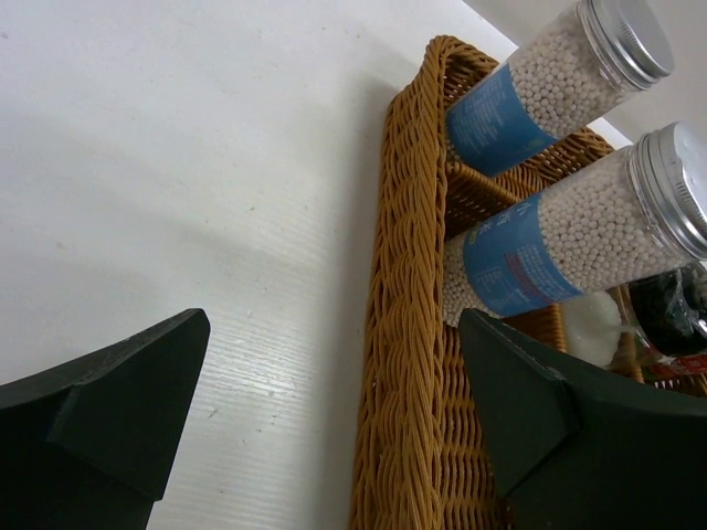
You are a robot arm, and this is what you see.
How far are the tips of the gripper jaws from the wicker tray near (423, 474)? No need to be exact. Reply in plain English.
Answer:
The Euclidean distance from the gripper fingertips to the wicker tray is 8 cm.
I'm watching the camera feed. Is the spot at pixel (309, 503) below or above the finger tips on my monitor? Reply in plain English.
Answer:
In the image, the spot at pixel (309, 503) is below the finger tips.
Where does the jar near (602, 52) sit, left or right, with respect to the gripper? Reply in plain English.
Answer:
Relative to the gripper, the jar near (602, 52) is on the right.
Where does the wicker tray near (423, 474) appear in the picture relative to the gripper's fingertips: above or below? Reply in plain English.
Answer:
In the picture, the wicker tray near (423, 474) is below the gripper's fingertips.
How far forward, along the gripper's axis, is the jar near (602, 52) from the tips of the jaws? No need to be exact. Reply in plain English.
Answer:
Projected onto the approach axis, the distance from the fingertips to the jar near (602, 52) comes to 13 cm.
